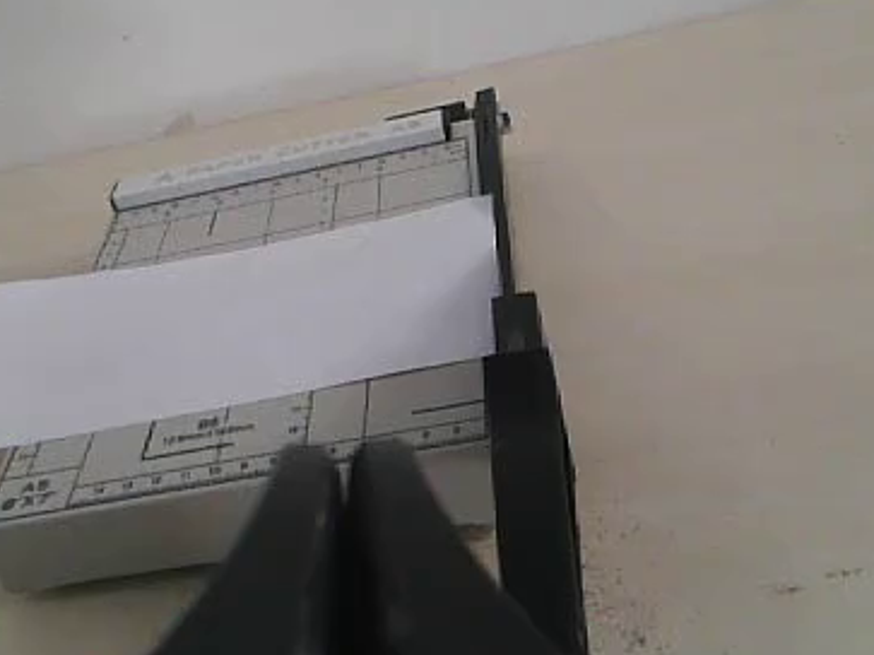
In this image, how far are the gripper's fingertips from the blade handle seen at (533, 478)? Reply in plain English.

Distance from the fingertips to the blade handle seen at (533, 478): 0.185 m.

